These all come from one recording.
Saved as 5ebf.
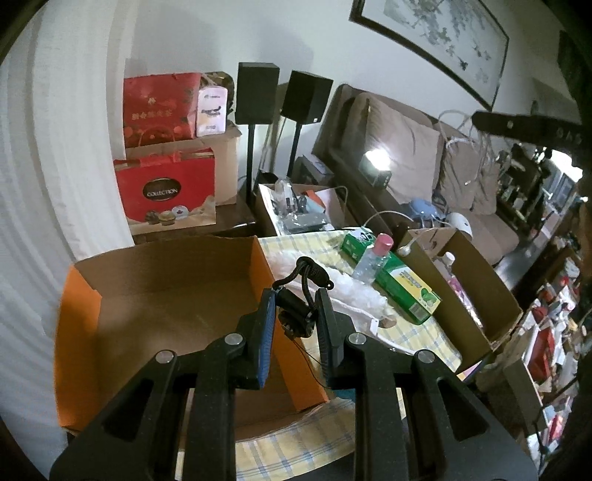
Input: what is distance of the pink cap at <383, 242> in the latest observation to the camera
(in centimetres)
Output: 33.0 cm
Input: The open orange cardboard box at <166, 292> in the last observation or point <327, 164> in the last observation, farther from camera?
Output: point <327, 164> in the last observation
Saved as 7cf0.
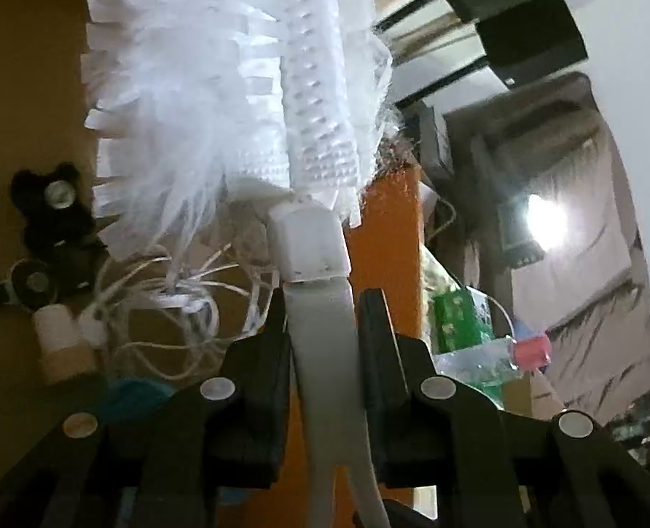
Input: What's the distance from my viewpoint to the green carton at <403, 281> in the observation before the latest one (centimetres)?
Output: 38.4 cm
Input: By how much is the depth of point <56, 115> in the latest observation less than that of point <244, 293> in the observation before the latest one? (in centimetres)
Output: 16.9 cm
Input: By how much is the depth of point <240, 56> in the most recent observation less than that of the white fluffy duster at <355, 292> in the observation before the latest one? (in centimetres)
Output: 23.3 cm
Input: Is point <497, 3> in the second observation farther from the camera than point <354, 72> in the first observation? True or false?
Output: false
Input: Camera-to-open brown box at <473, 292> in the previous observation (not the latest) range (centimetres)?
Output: 49.7 cm
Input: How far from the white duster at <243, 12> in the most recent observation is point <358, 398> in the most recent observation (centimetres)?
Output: 8.7 cm
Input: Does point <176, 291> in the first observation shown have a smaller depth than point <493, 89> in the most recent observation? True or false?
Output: true
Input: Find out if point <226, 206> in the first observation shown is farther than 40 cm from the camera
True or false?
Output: true
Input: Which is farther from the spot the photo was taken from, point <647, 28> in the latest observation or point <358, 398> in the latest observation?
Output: point <647, 28> in the latest observation
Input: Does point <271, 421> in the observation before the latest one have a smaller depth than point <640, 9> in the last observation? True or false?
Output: true
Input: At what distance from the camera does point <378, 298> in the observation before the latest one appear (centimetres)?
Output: 33.1 cm
